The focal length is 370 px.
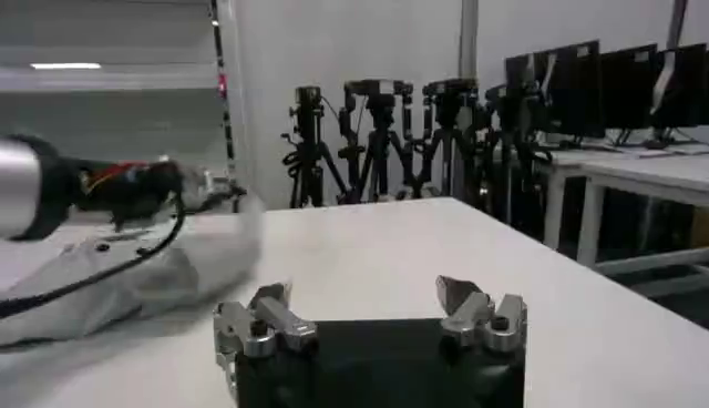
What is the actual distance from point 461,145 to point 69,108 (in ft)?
4.544

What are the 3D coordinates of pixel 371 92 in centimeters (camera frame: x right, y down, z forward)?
(4.3, -40.5, 125.8)

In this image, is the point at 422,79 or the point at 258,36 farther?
the point at 422,79

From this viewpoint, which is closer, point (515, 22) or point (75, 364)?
point (75, 364)

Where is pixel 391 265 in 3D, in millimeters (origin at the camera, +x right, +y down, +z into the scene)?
(41, 69, 465)

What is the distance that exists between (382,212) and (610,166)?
0.880 m

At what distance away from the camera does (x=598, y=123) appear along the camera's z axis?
1.369 meters

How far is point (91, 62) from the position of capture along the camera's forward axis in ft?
4.139

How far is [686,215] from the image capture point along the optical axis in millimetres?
1928

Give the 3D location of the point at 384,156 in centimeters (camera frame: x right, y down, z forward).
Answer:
(9.5, -19.7, 134.7)

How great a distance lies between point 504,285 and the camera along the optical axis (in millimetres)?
403

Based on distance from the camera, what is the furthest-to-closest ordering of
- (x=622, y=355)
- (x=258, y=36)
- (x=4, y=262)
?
(x=258, y=36), (x=4, y=262), (x=622, y=355)

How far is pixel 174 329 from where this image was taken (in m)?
0.340

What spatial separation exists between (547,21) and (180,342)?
2178 millimetres

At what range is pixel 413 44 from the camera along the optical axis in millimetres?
1718

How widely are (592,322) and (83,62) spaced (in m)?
1.610

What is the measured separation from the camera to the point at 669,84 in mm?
1481

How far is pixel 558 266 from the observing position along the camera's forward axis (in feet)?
1.449

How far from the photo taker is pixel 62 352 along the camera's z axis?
0.310 m

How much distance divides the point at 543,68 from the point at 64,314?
176.7 centimetres

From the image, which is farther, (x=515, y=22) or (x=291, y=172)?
(x=515, y=22)

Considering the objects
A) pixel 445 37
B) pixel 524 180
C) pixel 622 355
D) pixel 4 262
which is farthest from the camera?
pixel 445 37

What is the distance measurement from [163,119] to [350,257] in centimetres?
115.1
